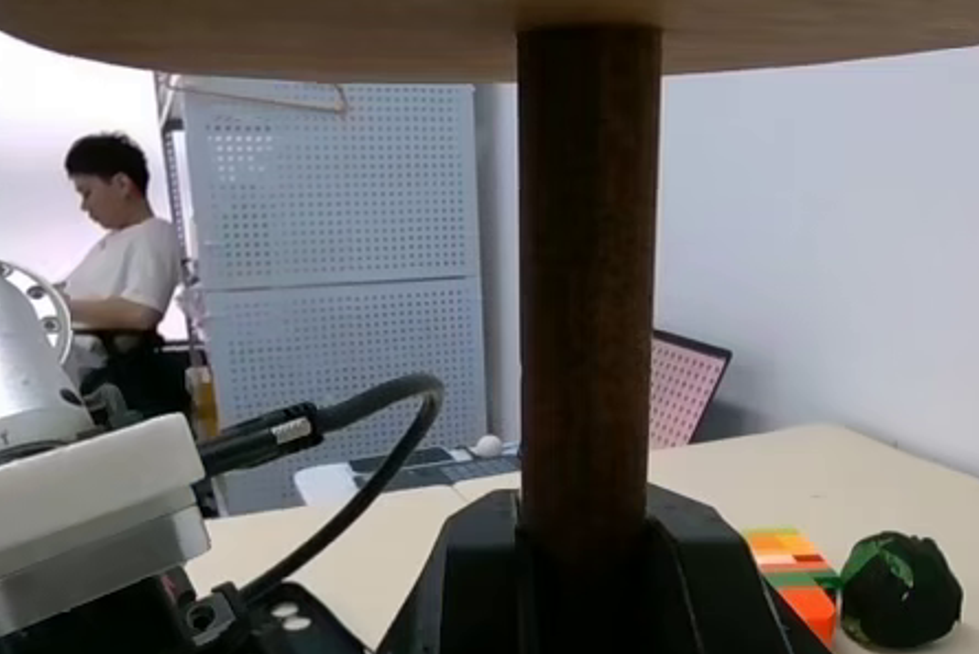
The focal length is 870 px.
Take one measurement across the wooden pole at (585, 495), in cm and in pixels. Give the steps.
Real size ≈ 1.1 cm
Endpoints: (524, 495), (643, 495)
Apparent size = 643 - 524 = 119 px
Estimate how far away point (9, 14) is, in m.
0.065
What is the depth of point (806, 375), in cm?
86.0
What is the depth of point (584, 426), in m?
0.078
